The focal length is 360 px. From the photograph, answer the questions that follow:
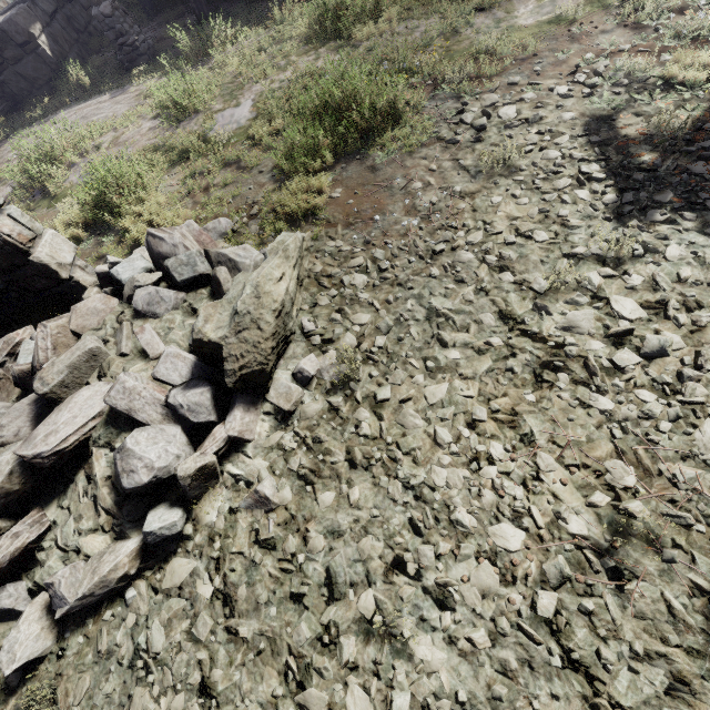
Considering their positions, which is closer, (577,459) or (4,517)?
(577,459)

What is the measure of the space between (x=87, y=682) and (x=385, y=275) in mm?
4465

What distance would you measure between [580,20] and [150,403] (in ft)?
25.7

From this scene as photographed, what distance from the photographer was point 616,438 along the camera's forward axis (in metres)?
2.68

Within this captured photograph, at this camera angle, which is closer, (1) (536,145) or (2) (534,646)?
(2) (534,646)

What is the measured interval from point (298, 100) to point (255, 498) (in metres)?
6.40

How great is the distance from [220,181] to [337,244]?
2860mm

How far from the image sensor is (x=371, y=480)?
3.02m

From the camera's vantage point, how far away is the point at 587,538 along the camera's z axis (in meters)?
2.47

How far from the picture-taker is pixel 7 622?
3.30 metres

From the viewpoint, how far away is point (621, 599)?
7.52ft

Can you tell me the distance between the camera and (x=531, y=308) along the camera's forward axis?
3.33m

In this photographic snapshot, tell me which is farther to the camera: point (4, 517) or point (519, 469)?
point (4, 517)

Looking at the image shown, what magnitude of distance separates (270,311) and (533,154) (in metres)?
3.70

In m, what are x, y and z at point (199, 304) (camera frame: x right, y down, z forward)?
(-1.77, -0.57, 4.02)

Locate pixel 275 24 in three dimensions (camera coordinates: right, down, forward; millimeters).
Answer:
(-1817, -7561, 8133)

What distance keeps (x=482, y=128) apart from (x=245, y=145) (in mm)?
3755

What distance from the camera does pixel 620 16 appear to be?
198 inches

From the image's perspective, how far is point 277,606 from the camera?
279 centimetres

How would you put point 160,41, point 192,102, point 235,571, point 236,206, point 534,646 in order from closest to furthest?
point 534,646
point 235,571
point 236,206
point 192,102
point 160,41

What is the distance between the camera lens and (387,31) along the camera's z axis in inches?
260

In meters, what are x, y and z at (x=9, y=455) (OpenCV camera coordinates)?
(-3.23, 0.94, 3.32)

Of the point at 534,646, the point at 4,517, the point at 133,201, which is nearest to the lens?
the point at 534,646
